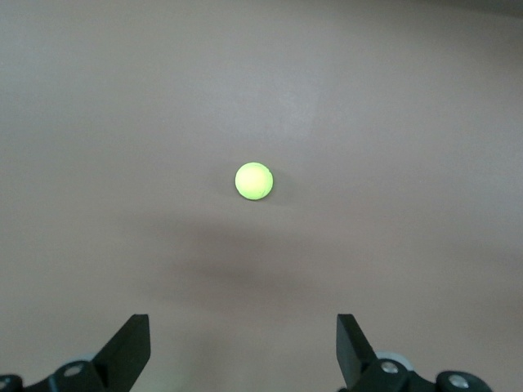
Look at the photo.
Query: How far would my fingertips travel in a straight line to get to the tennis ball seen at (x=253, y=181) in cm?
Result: 39.9 cm
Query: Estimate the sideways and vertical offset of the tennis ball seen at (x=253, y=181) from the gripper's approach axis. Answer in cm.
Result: left: 0.8 cm, up: 5.9 cm
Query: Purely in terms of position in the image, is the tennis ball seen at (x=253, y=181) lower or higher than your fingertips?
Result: higher
